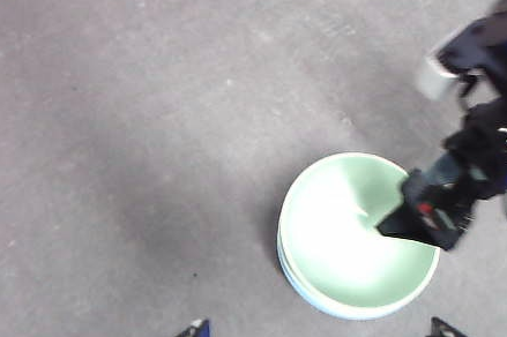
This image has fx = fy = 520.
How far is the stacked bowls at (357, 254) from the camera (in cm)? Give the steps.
Actual size ~ 15.4 cm
Edge pixels: (317, 160), (384, 315)
Size in pixels = sqrt((384 - 317)**2 + (315 - 160)**2) = 169 px
Depth = focal length * actual size / size in pixels = 520 * 15.4 / 169 = 47.4 cm
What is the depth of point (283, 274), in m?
0.498
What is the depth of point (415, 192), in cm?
38.0
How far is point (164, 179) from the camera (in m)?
0.523
